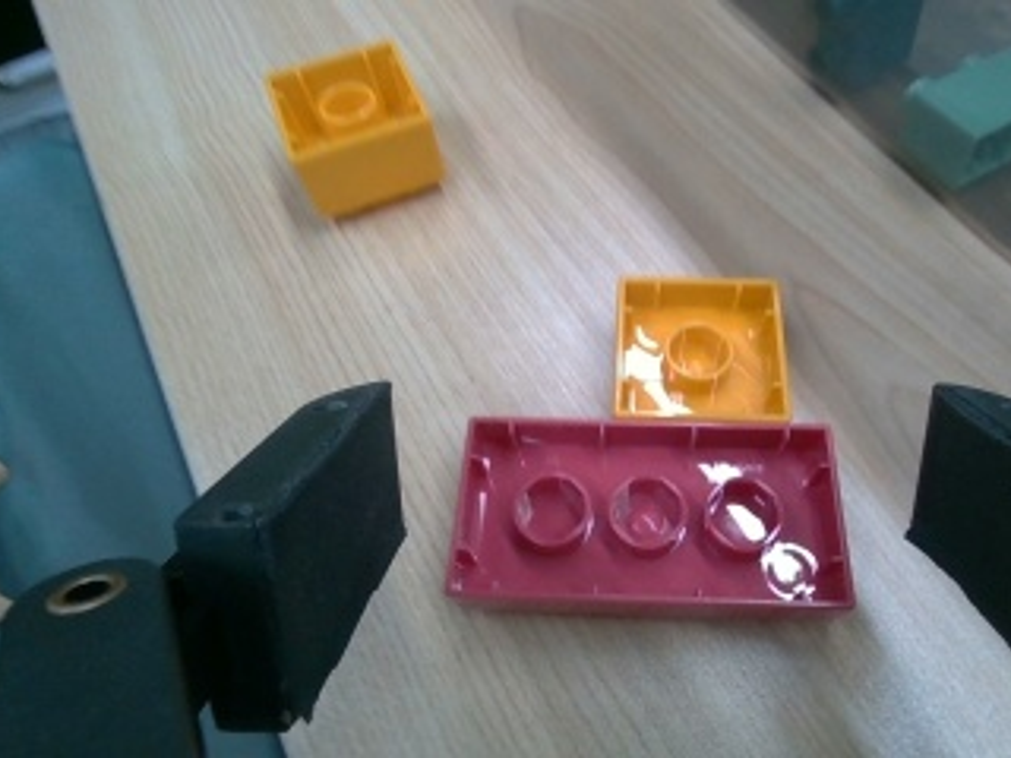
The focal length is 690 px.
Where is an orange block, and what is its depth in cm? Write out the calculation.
Position in the image: (699, 323)
Endpoints: (616, 345), (783, 351)
Apparent span = √((783 − 616)² + (351 − 345)²) = 167 px
Actual span ≈ 3.2 cm
Depth = focal length × actual span / apparent span = 690 × 3.2 / 167 = 13.2 cm
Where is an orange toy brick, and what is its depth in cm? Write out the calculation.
Position in the image: (355, 118)
Endpoints: (333, 59), (381, 203)
Apparent span = √((381 − 333)² + (203 − 59)²) = 152 px
Actual span ≈ 3.6 cm
Depth = focal length × actual span / apparent span = 690 × 3.6 / 152 = 16.3 cm
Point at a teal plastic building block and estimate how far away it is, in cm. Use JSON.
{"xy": [987, 112], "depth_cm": 15.0}
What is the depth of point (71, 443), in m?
0.202
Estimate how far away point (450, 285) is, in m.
0.155
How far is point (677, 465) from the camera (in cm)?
12.3
